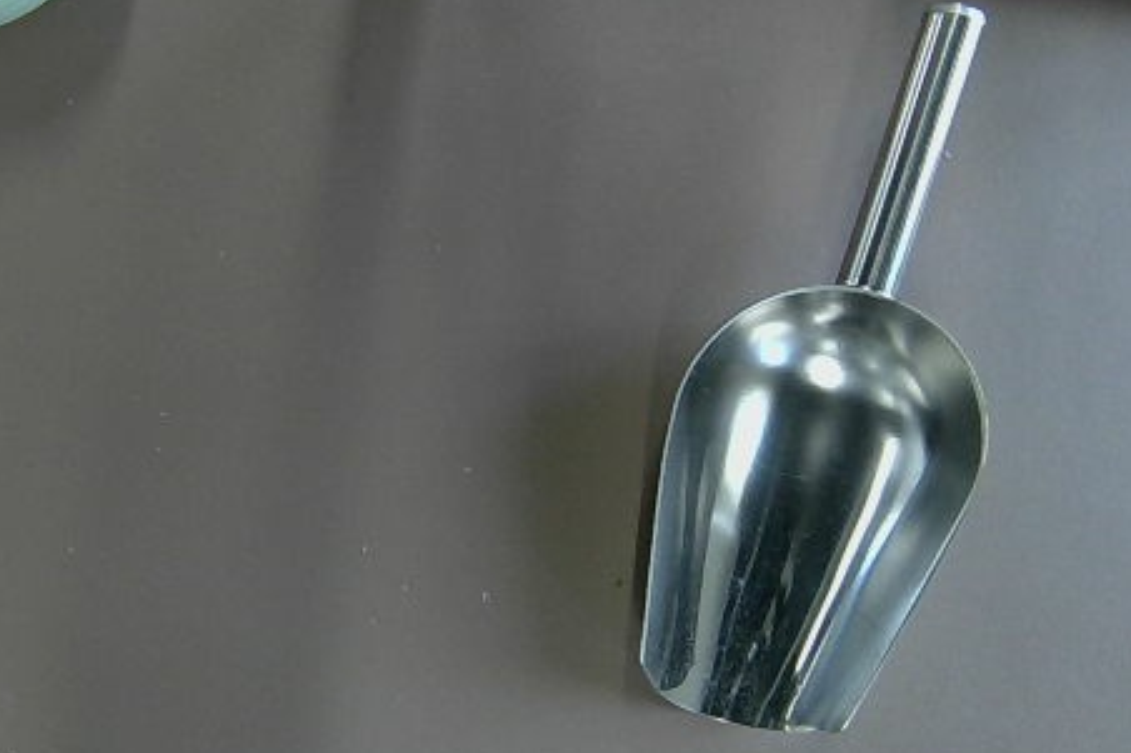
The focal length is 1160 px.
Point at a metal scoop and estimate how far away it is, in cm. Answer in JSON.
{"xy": [826, 424], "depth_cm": 37.6}
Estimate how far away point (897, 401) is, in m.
0.368
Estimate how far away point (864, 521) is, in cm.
37.0
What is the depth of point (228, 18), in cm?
41.3
